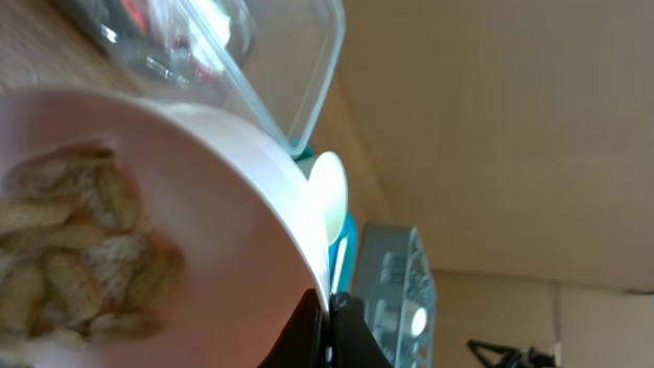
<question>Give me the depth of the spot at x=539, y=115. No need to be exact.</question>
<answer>The depth is 0.58 m.</answer>
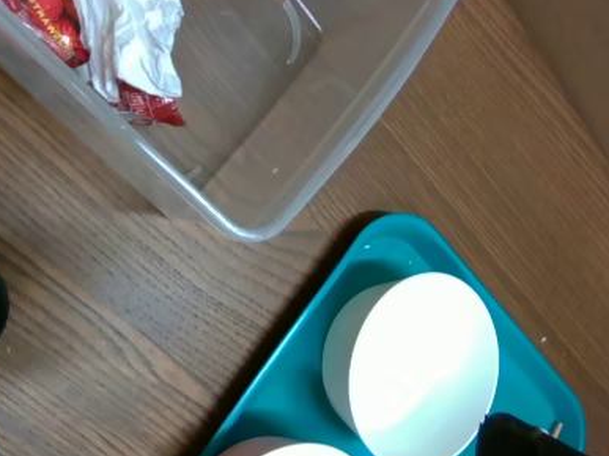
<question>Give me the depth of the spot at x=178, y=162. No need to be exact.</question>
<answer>The depth is 0.28 m.</answer>
